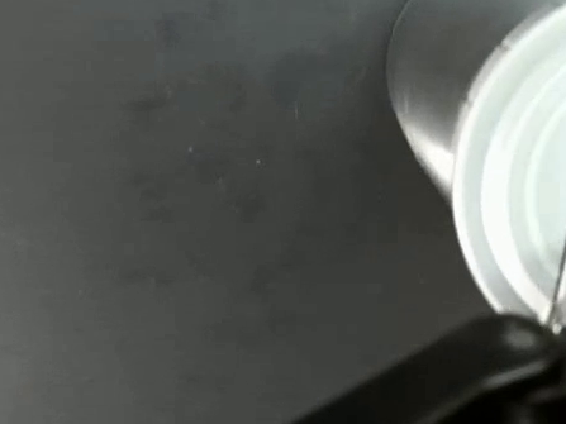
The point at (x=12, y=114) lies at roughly 44cm from the camera.
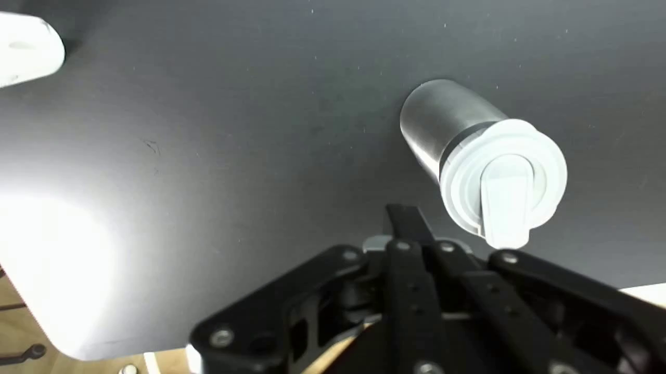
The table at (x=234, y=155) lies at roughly 53cm from the camera.
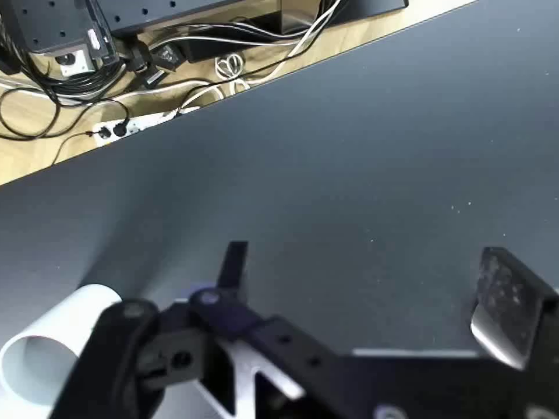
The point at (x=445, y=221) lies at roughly 51cm from the camera.
